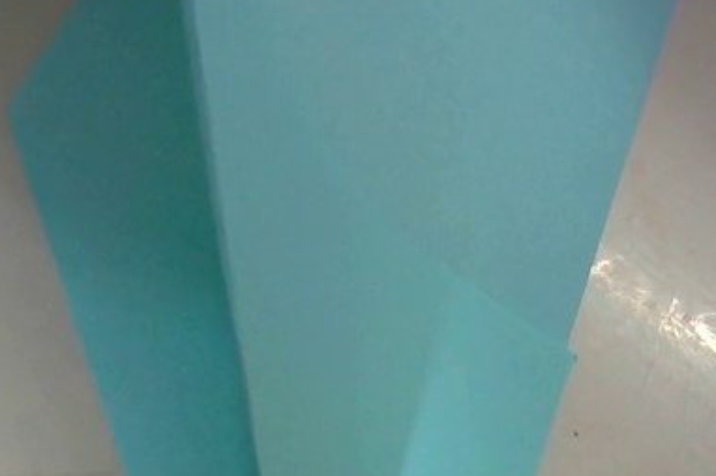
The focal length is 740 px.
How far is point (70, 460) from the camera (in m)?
0.106
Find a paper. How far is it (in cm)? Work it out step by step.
Position in the image: (426, 15)
Edges: (25, 154), (573, 313)
Size in the image = √((573 − 25)² + (313 − 154)²) = 571 px
True size ≈ 9.2 cm
Distance = focal length × true size / size in the image = 740 × 9.2 / 571 = 11.9 cm
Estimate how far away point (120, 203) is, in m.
0.116
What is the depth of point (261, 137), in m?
0.122
